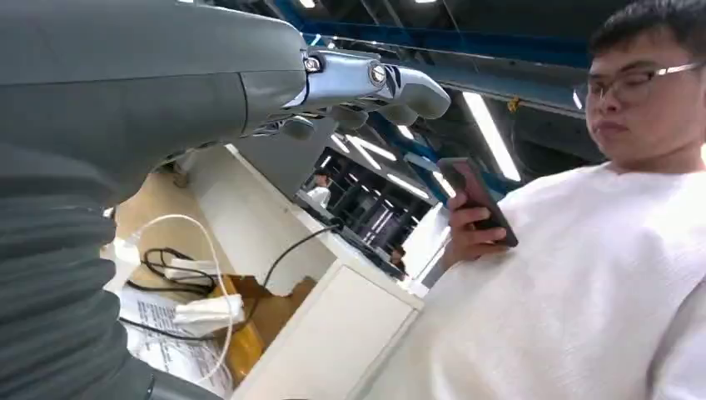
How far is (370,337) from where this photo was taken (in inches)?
20.06

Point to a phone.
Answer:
(479, 200)

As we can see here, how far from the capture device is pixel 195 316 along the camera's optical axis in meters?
0.48

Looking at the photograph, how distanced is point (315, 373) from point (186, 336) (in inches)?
7.08

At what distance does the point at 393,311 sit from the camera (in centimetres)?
51.3

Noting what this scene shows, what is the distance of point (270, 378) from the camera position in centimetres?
44.2

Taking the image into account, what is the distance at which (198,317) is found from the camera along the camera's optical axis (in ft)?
1.59

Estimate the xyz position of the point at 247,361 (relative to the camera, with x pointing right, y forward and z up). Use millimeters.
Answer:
(-145, 467, -210)

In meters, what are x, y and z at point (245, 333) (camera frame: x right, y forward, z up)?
(-0.154, 0.488, -0.181)

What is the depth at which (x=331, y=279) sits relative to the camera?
43.4 cm

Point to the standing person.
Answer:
(582,251)

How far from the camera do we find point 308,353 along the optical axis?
45.9cm

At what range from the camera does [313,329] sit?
448mm
